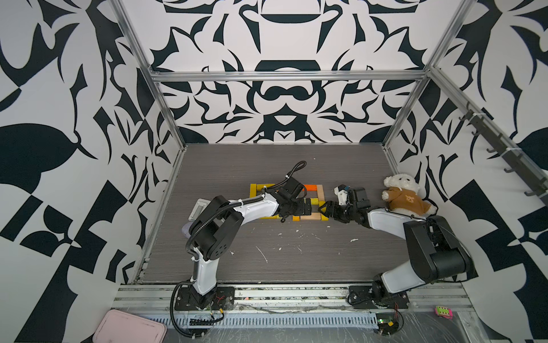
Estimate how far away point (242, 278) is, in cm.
80.2
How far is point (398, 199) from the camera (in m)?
0.926
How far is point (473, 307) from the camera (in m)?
0.747
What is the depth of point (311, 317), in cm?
72.4
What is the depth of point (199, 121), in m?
1.147
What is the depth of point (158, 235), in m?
0.918
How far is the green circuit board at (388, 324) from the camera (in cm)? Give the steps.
True size ≈ 6.6 cm
Edge pixels: (377, 324), (398, 324)
Apparent size = 398 - 377 = 21 px
Focal length ≈ 220 px
Depth = focal length × true size / apparent size = 220 × 6.6 / 21 = 69.1 cm
